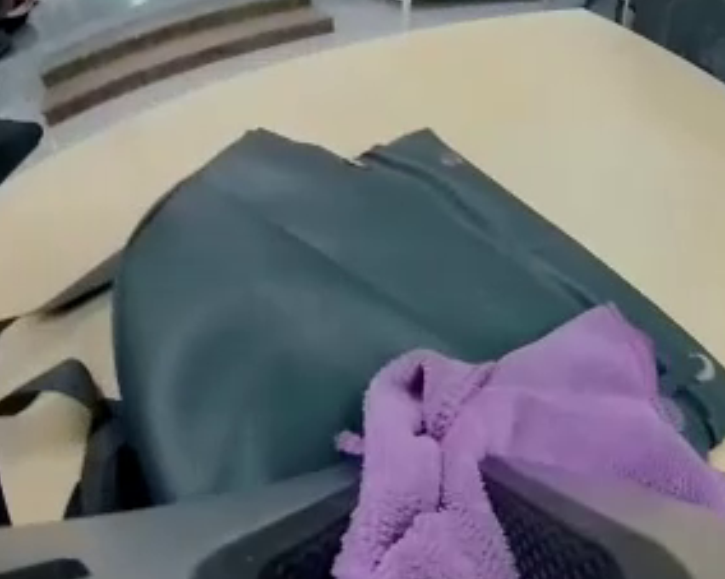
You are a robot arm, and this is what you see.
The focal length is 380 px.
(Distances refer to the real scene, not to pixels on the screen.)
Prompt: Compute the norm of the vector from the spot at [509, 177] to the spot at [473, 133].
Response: Close to 6.9 cm.

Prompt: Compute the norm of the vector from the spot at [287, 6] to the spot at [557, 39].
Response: Close to 256.8 cm.

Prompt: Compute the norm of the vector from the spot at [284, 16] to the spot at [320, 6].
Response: Close to 42.8 cm.

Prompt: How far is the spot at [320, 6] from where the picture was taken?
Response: Around 254.4 cm.

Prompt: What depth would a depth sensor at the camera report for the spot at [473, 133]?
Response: Roughly 34.1 cm from the viewpoint.

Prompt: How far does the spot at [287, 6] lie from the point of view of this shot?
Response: The spot at [287, 6] sits about 235.3 cm away.

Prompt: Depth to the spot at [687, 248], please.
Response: Roughly 25.1 cm from the viewpoint.

